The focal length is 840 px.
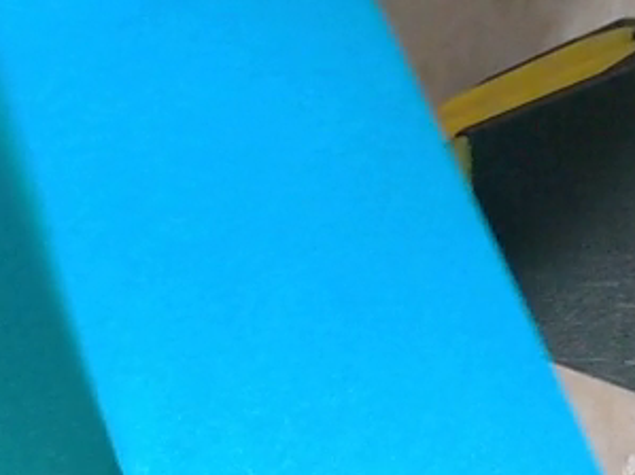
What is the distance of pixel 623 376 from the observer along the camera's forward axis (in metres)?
0.14

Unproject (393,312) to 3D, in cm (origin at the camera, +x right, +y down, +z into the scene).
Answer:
(0.9, 0.9, 9.9)

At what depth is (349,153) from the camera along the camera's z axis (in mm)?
97

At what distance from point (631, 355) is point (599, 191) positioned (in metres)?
0.03

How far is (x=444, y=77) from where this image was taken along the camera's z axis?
0.618 feet

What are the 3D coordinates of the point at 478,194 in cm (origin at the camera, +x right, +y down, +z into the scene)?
(2.7, -0.7, 13.6)

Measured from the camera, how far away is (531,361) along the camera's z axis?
0.326ft

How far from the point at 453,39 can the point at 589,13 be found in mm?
55

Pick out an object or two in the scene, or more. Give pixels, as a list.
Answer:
- lifted paper (185, 166)

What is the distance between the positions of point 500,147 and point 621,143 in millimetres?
19

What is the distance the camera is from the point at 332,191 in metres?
0.10

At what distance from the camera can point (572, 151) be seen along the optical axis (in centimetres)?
12.9

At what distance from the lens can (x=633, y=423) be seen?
23.7 cm

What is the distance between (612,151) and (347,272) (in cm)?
5.5

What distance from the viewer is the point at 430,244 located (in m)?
0.10
